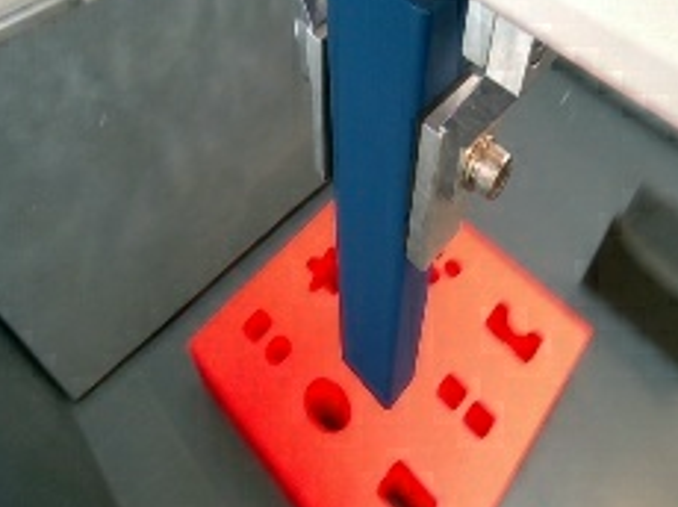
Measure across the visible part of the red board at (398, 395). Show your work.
True size ≈ 23.4 cm
Opposite edges: (294, 500), (524, 271)
Size in the image = √((524 − 294)² + (500 − 271)²) = 325 px
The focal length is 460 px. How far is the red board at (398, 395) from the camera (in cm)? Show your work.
Depth = focal length × true size ÷ size in the image = 460 × 23.4 ÷ 325 = 33.1 cm
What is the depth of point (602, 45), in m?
0.067
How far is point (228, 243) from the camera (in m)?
0.447
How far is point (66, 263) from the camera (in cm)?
37.5
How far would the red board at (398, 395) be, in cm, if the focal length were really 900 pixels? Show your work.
Depth = focal length × true size ÷ size in the image = 900 × 23.4 ÷ 325 = 64.8 cm
